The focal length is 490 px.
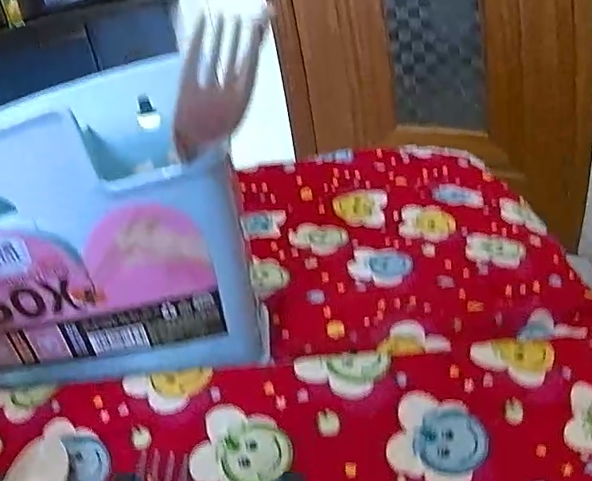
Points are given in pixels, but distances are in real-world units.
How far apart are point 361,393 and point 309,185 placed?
22.8 cm

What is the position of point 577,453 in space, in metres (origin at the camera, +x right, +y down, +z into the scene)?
(0.111, 0.070, 0.150)

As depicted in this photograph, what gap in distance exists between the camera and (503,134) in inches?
49.18

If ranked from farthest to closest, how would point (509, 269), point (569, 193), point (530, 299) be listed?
point (569, 193), point (509, 269), point (530, 299)

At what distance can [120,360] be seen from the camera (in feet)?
0.67

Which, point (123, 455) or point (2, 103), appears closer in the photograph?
point (123, 455)

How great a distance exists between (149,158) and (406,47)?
1.17m

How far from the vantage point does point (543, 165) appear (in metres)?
1.24

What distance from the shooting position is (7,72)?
75.0 cm

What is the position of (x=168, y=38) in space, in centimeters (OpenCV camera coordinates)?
(-33.0, -59.4, 128.9)

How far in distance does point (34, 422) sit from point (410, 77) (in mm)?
1275

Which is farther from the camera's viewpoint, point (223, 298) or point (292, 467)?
point (223, 298)

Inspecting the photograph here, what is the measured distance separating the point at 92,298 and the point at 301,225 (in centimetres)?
18.2

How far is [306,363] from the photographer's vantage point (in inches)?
7.71

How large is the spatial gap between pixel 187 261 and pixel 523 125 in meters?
1.27

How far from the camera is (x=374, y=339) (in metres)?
0.23

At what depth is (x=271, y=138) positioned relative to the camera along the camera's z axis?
1.45 metres

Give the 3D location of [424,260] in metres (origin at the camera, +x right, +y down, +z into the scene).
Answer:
(0.077, 0.009, 0.288)

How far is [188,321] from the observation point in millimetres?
202

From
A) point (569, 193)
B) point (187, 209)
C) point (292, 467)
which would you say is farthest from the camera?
point (569, 193)

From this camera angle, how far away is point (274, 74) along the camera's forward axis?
53.18 inches

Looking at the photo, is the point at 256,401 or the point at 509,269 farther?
the point at 509,269

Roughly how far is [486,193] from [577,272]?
101 millimetres
